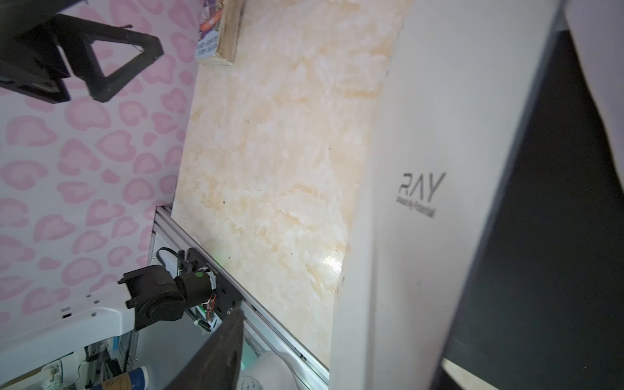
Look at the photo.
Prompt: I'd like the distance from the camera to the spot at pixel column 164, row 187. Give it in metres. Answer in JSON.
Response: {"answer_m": 0.640}

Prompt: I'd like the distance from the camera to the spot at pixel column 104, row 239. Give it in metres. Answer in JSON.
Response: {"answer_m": 0.567}

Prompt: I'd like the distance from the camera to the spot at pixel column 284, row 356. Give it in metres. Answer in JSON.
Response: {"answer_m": 0.357}

